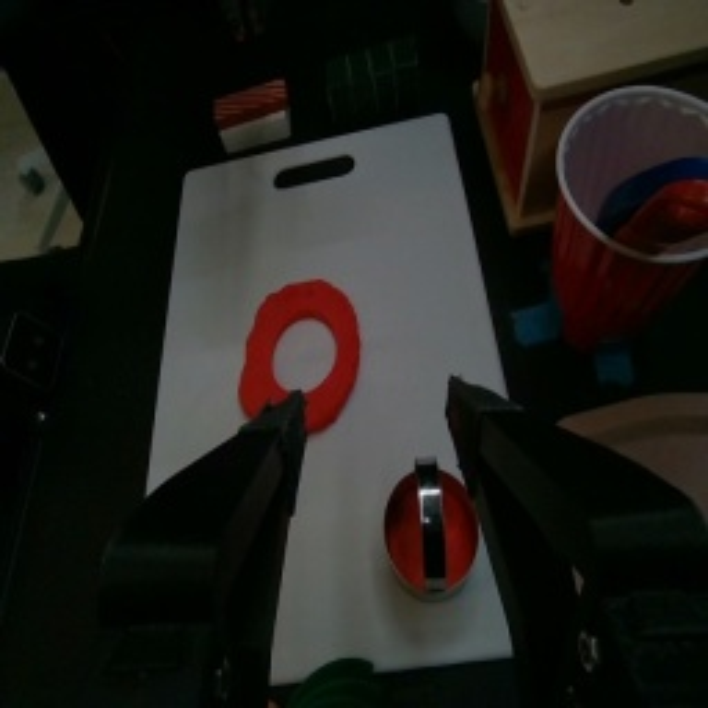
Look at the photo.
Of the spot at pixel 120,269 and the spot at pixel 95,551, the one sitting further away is the spot at pixel 120,269.
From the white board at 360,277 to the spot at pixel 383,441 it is 12 centimetres.
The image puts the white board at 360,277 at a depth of 38 centimetres.
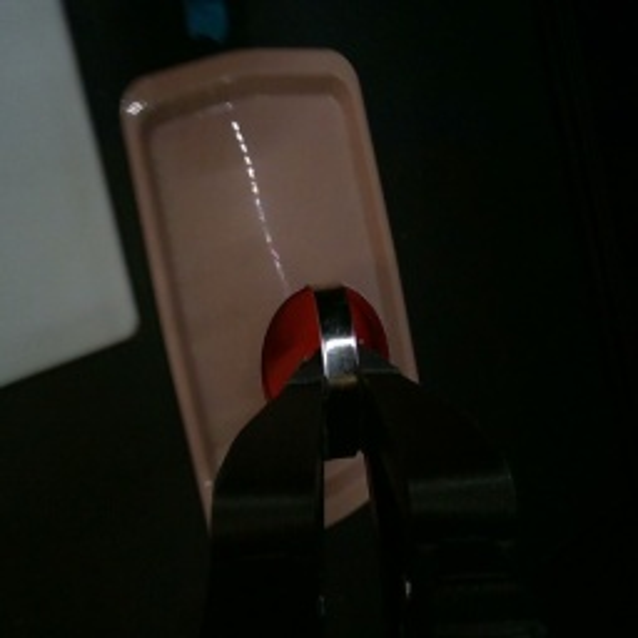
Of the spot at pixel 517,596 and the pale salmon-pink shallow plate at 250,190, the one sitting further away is the pale salmon-pink shallow plate at 250,190.
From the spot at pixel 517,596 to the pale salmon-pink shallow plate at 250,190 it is 22 centimetres.
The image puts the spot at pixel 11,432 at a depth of 20 centimetres.
